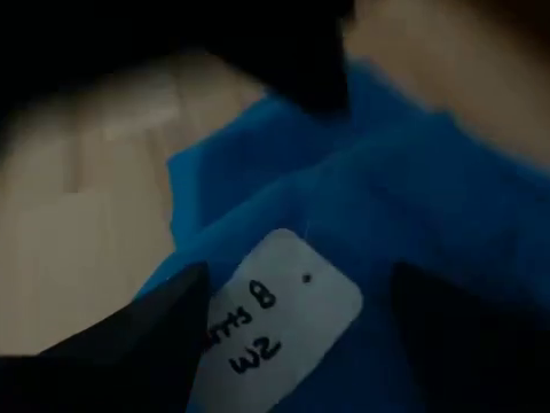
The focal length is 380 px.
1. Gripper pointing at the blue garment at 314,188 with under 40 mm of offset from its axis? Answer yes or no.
Yes
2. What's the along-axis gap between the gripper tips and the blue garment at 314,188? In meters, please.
Estimated 0.022 m.
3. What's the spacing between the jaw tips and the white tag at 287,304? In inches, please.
The white tag at 287,304 is 0.4 in away.
